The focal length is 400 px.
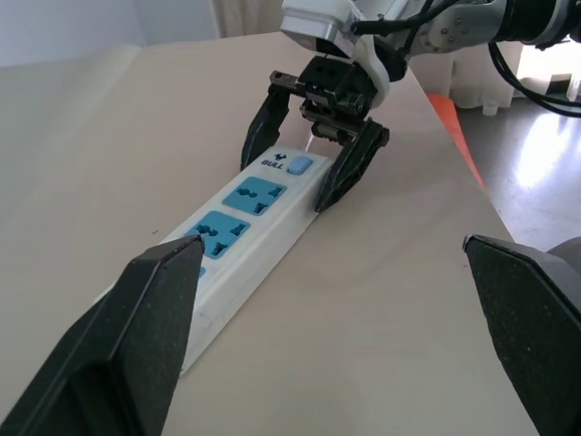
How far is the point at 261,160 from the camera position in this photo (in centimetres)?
30.9

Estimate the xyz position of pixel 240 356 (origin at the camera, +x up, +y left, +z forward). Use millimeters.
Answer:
(-76, 27, 215)

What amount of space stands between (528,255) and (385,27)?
21.3 cm

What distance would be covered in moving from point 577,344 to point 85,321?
0.262 ft

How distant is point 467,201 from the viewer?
11.47 inches

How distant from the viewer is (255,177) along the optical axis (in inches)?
11.48

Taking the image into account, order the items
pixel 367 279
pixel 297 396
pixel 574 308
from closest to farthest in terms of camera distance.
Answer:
1. pixel 574 308
2. pixel 297 396
3. pixel 367 279

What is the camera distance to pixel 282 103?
1.074 feet

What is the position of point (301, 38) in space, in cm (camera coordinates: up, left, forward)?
(11.5, -0.7, 25.3)

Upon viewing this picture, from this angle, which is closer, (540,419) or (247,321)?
(540,419)

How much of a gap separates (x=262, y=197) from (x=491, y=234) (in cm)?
15.6

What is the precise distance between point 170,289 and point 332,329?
0.516 ft

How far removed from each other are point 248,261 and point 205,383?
71mm

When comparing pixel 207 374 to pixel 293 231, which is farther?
pixel 293 231

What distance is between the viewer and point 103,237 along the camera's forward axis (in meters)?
0.325

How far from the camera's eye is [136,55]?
0.711m

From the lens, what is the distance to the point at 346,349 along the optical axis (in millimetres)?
211

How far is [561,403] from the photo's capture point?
0.066 meters

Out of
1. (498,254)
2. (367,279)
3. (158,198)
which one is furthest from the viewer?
(158,198)

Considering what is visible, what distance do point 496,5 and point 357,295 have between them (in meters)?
0.238

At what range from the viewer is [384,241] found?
0.270 metres

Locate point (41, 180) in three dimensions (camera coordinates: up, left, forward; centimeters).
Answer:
(4.0, 26.2, 41.5)

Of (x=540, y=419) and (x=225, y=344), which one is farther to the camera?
(x=225, y=344)
